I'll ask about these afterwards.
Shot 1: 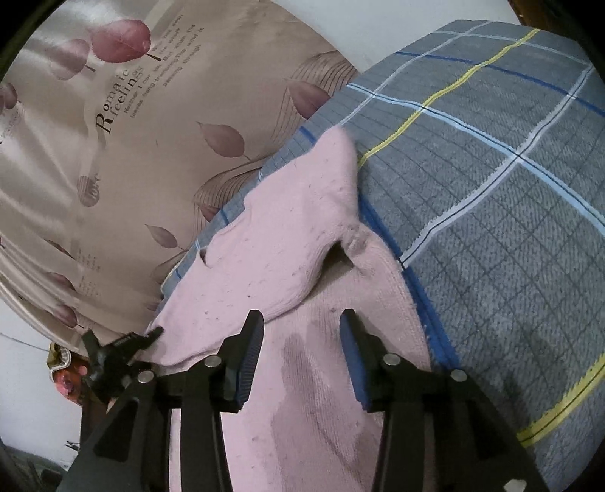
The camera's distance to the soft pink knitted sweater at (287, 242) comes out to 195 mm.
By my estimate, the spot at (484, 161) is 101 mm from the camera.
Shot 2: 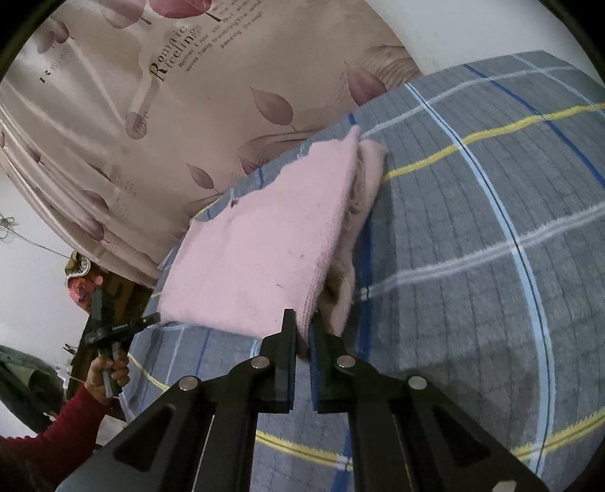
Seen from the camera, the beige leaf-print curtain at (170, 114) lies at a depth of 351 mm.
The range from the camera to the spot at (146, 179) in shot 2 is 509 mm.
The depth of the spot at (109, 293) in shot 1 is 541 mm.
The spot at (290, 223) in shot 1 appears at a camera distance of 209 mm.
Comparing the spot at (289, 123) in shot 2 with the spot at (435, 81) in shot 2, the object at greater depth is the spot at (289, 123) in shot 2.
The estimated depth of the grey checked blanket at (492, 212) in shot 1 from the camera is 89 mm.
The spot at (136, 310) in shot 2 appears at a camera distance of 1050 mm.
